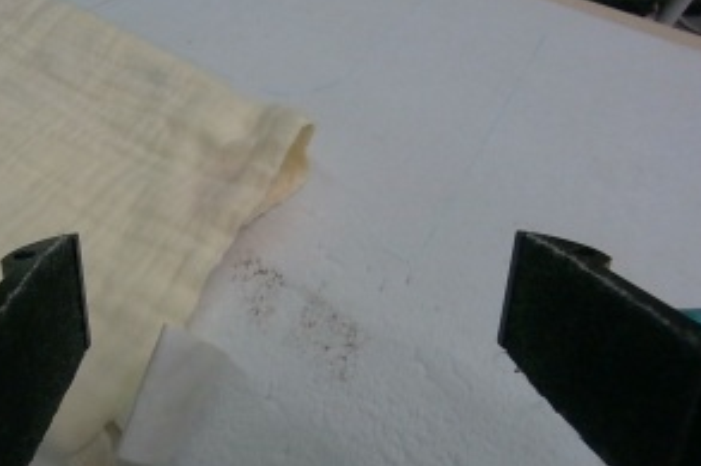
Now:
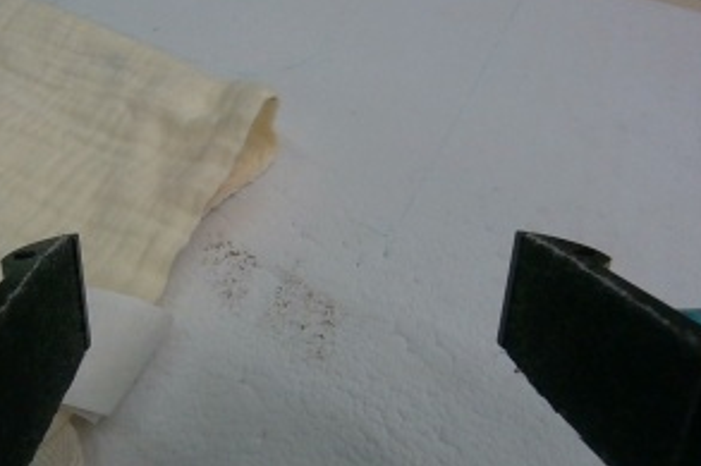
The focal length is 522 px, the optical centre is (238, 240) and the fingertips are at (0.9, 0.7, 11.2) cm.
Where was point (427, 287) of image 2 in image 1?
[446, 316]
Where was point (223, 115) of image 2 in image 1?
[260, 140]
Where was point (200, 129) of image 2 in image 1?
[237, 151]
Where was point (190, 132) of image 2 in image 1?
[227, 154]
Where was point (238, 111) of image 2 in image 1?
[275, 136]
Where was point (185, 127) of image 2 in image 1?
[222, 149]
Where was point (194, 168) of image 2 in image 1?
[230, 189]
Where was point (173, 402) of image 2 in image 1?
[202, 415]
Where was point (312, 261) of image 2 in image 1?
[337, 284]
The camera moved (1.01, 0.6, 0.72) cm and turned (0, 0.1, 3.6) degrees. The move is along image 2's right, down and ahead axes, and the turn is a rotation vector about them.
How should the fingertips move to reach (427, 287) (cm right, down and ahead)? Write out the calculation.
Match in image 1: (446, 316)
Lens distortion: small
Without the rotation = (446, 316) rotated by (0, -0.1, -3.6) degrees = (449, 303)
Parallax in x = 449 - 427 = 22 px
Pixels from centre = 449 - 238 = 211 px
Depth = (focal length × move right - pixels from centre × move ahead) / parallax = (522 × 1.01 - 211 × 0.72) / 22 = (527.22 - 151.92) / 22 = 375.3 / 22 = 17.1 cm
Right of the camera = (x - centre x) × depth / focal length = (427 - 238) × 17.1 / 522 = 6.2 cm
Down from the camera = (y - centre y) × depth / focal length = (287 - 240) × 17.1 / 522 = 1.5 cm
Offset = (right, down, depth) - fingertips = (6.2, 1.5, 17.1) - (0.9, 0.7, 11.2) = (5.3, 0.8, 5.9) cm
Between the fingers? no
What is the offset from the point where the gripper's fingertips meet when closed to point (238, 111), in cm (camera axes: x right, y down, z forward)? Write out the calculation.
Match in image 1: (275, 136)
Lens distortion: small
Without the rotation = (275, 136) rotated by (0, -0.1, -3.6) degrees = (267, 134)
Parallax in x = 267 - 238 = 29 px
Pixels from centre = 267 - 238 = 29 px
Depth = (focal length × move right - pixels from centre × move ahead) / parallax = (522 × 1.01 - 29 × 0.72) / 29 = (527.22 - 20.88) / 29 = 506.34 / 29 = 17.5 cm
Right of the camera = (x - centre x) × depth / focal length = (238 - 238) × 17.5 / 522 = 0.0 cm
Down from the camera = (y - centre y) × depth / focal length = (111 - 240) × 17.5 / 522 = -4.3 cm
Offset = (right, down, depth) - fingertips = (0.0, -4.3, 17.5) - (0.9, 0.7, 11.2) = (-0.9, -5.0, 6.3) cm
Between the fingers? no
